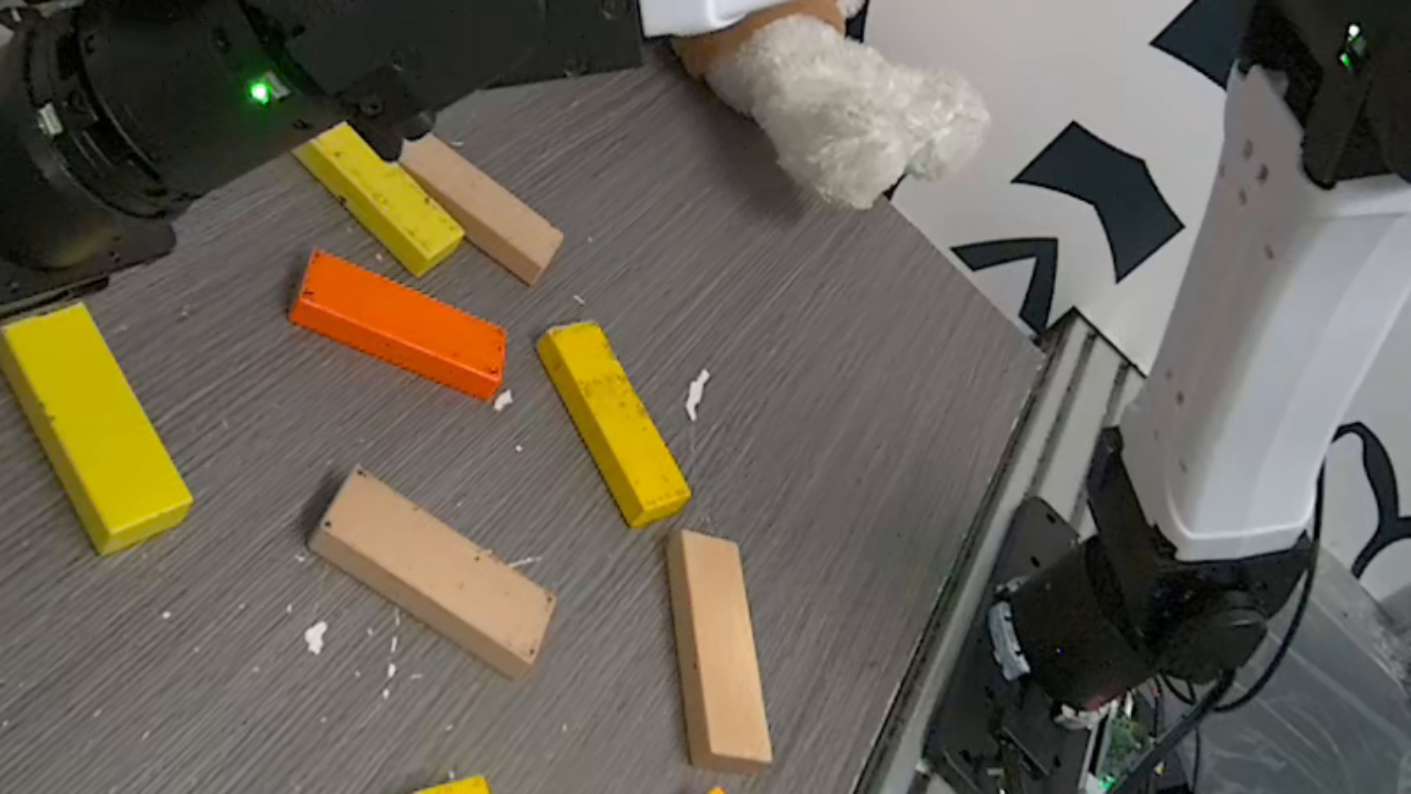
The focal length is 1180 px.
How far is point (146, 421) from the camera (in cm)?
39.6
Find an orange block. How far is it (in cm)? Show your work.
Position in the image: (358, 308)
Edges: (303, 284), (504, 369)
Span in pixels = sqrt((504 - 303)**2 + (369 - 284)**2) = 218 px
Physical span ~ 8.9 cm
Distance from the camera = focal length * physical span / span in pixels = 1180 * 8.9 / 218 = 48.2 cm
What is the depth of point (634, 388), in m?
0.560
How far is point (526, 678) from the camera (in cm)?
43.3
